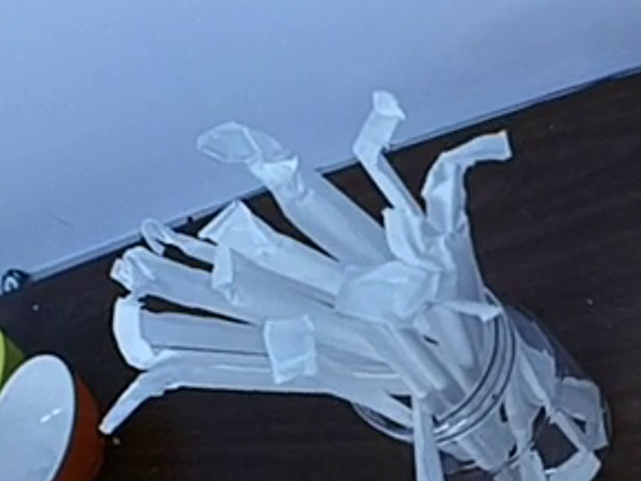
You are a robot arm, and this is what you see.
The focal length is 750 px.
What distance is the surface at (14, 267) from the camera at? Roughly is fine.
Somewhere near 74 centimeters.
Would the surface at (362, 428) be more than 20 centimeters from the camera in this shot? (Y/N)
Y
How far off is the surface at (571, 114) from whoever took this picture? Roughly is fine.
42 centimeters.
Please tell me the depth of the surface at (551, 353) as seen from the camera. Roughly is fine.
I'd say 28 centimeters.
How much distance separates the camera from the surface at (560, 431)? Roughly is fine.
Roughly 29 centimeters.
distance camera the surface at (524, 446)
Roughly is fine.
Maybe 29 centimeters.
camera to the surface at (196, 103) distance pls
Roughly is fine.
51 centimeters or so.
